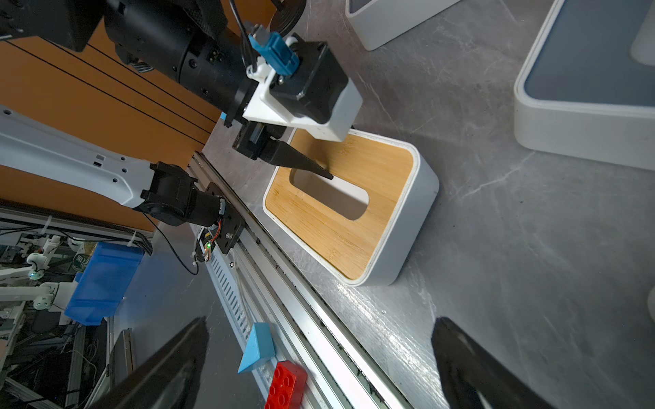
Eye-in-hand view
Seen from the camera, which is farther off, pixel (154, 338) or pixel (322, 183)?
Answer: pixel (154, 338)
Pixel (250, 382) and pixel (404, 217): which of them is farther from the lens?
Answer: pixel (250, 382)
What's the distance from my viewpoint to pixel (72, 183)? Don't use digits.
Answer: twelve inches
